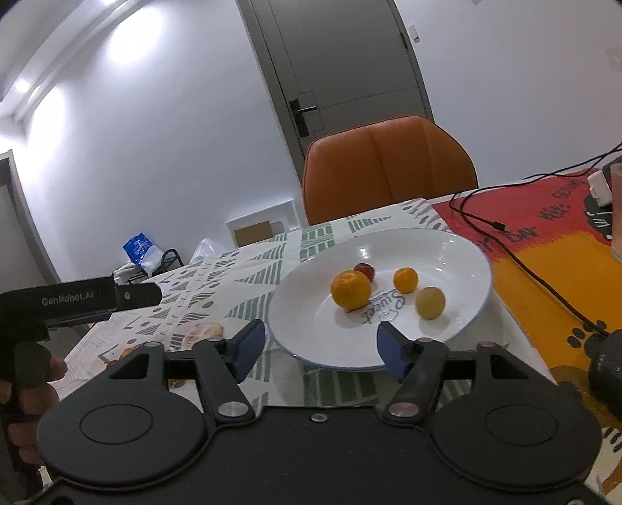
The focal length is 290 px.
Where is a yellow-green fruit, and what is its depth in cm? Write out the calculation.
Location: (430, 302)
Opposite edges: (430, 286), (430, 320)
Apparent span = 320 - 286 = 34 px
Real span ≈ 2.8 cm
Depth = focal length × real span / apparent span = 290 × 2.8 / 34 = 23.9 cm
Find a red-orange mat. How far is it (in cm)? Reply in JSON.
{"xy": [552, 280], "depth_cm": 21.9}
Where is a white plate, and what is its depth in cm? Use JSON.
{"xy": [463, 249], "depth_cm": 25.7}
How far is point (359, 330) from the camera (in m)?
0.252
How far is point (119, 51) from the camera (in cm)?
129.0
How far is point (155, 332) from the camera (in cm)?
35.7
